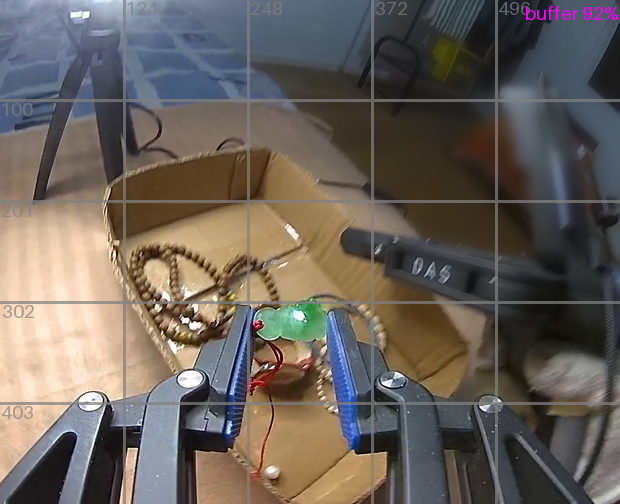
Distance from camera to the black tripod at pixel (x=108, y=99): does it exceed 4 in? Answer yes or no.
Yes.

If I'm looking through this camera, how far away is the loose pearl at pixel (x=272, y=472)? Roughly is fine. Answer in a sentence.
The depth is 7 in.

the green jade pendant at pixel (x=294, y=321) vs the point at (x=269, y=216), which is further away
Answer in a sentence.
The point at (x=269, y=216) is the more distant one.

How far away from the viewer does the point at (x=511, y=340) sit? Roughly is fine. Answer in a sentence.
The camera is 5 in from the point at (x=511, y=340).

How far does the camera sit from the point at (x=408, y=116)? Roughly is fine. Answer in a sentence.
Its depth is about 69 in.

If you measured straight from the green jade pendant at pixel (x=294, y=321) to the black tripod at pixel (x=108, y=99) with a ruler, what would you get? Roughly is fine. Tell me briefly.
About 8 in.

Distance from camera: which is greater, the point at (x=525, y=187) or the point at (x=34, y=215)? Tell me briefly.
Probably the point at (x=525, y=187).

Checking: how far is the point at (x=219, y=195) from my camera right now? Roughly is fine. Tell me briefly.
Roughly 12 in from the viewpoint.

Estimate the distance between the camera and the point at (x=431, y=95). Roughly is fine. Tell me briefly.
92 in, roughly.

